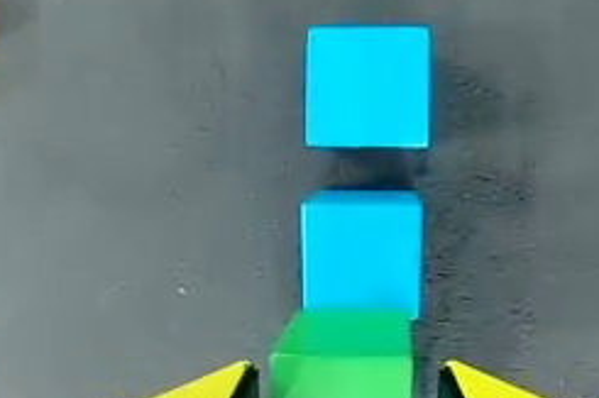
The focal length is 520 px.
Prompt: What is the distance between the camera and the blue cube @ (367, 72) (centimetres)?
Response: 12.3 centimetres or so.

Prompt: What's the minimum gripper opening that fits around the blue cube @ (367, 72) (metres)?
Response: roughly 0.030 metres

